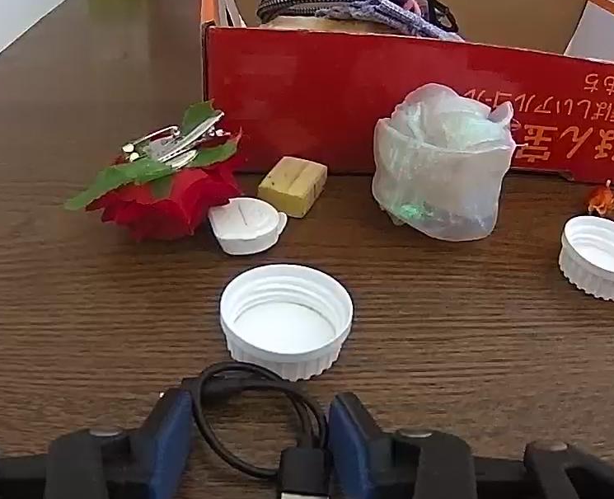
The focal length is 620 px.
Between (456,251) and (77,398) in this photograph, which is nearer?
(77,398)

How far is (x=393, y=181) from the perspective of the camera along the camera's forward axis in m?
0.240

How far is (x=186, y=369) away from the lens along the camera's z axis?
0.189 m

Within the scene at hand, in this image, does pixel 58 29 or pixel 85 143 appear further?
pixel 58 29

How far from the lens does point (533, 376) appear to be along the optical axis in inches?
7.77

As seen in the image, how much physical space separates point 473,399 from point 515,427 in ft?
0.055

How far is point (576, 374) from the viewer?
0.655 feet

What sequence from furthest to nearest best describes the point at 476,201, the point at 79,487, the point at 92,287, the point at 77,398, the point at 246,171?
1. the point at 246,171
2. the point at 476,201
3. the point at 92,287
4. the point at 77,398
5. the point at 79,487

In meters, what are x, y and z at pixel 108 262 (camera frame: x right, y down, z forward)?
(-0.076, 0.005, 0.229)

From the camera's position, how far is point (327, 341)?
0.187 m

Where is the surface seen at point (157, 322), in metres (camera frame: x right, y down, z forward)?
(-0.051, 0.025, 0.205)

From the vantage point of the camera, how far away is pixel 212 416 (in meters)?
0.175

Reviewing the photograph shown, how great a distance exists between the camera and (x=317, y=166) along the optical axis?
277 mm

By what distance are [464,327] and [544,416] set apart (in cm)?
4.5

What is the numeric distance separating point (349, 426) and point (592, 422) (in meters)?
0.109

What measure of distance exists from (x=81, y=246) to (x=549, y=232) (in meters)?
0.207

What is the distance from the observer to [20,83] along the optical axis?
0.384 meters

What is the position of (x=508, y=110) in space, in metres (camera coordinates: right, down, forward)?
(0.082, -0.056, 0.238)

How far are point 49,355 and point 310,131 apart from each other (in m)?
0.153

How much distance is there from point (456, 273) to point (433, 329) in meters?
0.036

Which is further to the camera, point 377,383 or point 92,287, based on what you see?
point 92,287

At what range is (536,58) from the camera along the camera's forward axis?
10.39 inches

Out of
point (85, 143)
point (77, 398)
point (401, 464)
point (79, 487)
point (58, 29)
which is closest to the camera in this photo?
point (79, 487)
